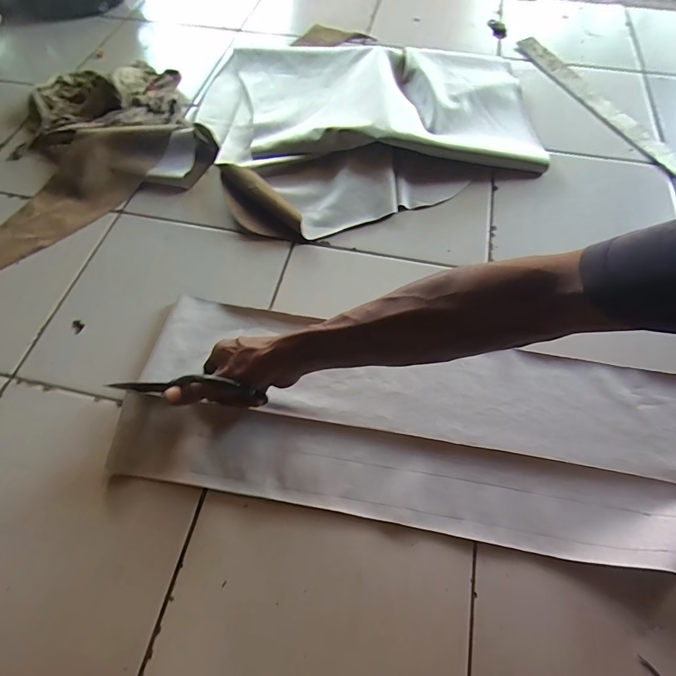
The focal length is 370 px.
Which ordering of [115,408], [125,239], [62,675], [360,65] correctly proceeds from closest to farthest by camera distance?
[62,675]
[115,408]
[125,239]
[360,65]

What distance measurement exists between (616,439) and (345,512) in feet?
1.070

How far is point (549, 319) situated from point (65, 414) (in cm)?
54.0

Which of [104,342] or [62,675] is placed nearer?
[62,675]

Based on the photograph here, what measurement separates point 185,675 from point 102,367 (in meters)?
0.355

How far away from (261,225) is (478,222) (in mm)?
344

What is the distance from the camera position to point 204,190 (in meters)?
0.621

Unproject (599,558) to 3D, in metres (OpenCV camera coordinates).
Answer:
(0.264, 0.222, 0.377)

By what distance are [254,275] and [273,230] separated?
82 millimetres

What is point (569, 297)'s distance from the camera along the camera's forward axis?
276 mm

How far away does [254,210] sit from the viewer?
600 mm

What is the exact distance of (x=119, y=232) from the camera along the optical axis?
59.4 centimetres

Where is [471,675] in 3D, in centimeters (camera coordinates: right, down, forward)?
(12.6, 31.8, 35.2)

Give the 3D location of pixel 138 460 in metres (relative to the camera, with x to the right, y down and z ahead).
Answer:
(-0.228, 0.141, 0.427)

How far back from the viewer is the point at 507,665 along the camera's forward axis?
35.5 cm

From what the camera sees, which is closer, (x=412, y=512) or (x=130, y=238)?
(x=412, y=512)

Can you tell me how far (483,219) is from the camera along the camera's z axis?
599 mm

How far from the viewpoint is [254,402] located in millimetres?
425

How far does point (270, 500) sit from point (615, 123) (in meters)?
0.861

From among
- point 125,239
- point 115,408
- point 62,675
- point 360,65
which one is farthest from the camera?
point 360,65

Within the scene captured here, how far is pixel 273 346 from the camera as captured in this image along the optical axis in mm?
380

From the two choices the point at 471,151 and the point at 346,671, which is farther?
the point at 471,151

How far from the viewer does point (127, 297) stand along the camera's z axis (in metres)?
0.542
